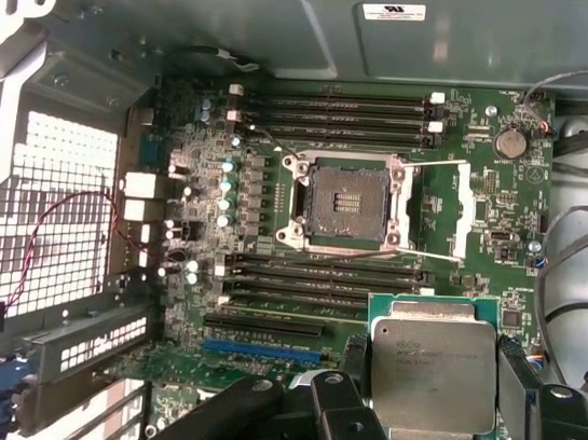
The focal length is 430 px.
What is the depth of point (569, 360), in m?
0.300
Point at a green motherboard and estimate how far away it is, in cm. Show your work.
Location: (334, 192)
Edges: (167, 248), (538, 265)
Size in pixels = √((538 - 167)² + (265 - 248)²) = 371 px
True size ≈ 27.0 cm
Distance = focal length × true size / size in pixels = 430 × 27.0 / 371 = 31.3 cm
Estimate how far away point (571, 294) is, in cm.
30.3
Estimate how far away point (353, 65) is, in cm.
29.0
